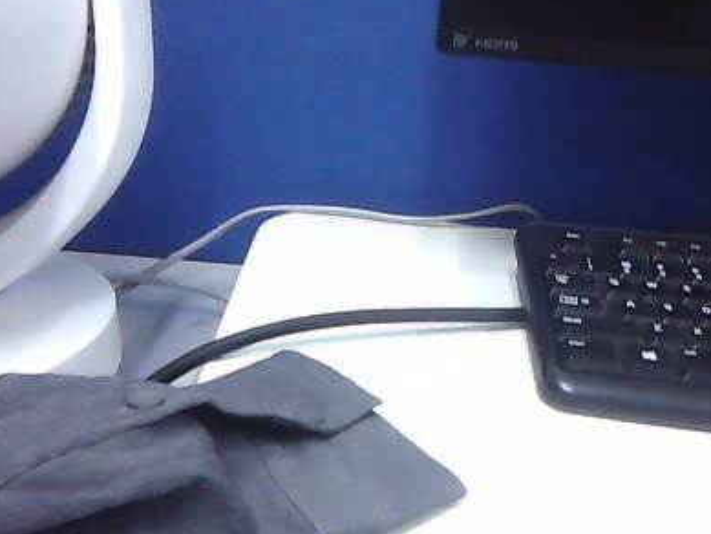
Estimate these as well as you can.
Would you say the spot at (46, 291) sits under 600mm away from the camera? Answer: yes
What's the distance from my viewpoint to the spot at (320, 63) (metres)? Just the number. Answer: 0.520
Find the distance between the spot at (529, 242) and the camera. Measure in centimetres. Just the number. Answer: 42.9
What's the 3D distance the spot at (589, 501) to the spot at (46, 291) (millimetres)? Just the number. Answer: 256
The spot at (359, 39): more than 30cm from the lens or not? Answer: yes
